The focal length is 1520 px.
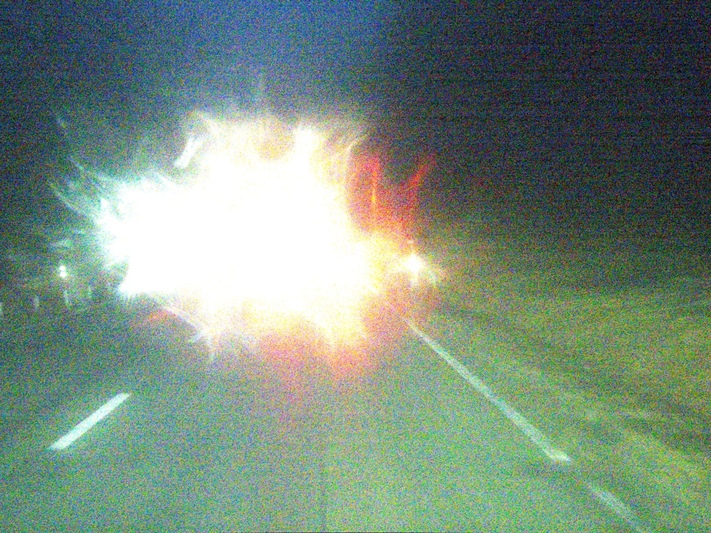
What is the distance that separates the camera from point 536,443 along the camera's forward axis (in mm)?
11499

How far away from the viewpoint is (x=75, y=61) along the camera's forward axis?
6004 cm

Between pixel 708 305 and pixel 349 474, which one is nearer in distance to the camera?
pixel 349 474

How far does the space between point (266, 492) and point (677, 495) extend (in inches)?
97.8

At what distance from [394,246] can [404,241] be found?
0.25 meters

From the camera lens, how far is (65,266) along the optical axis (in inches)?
1525

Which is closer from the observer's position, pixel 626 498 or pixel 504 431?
pixel 626 498

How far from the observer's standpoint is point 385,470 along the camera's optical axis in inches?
400

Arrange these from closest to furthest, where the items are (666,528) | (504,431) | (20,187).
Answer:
(666,528), (504,431), (20,187)

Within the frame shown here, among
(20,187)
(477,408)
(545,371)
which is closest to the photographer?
(477,408)

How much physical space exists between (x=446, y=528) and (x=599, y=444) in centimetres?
300

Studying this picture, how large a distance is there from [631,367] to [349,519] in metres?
8.77

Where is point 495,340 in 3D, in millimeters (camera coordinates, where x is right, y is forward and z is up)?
(1887, 20491, -987)

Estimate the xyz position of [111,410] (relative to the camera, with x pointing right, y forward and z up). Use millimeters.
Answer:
(-2189, 13654, -1286)

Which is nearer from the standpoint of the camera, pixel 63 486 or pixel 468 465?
pixel 63 486

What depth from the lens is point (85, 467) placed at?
1053 cm

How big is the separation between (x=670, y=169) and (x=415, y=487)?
2110 centimetres

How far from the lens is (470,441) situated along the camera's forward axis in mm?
11715

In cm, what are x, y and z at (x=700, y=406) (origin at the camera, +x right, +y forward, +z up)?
(292, 1295, -118)

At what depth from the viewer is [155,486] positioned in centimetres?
964

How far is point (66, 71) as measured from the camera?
60.3m

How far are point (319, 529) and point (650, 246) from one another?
27.2 meters

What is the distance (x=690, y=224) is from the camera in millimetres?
26539
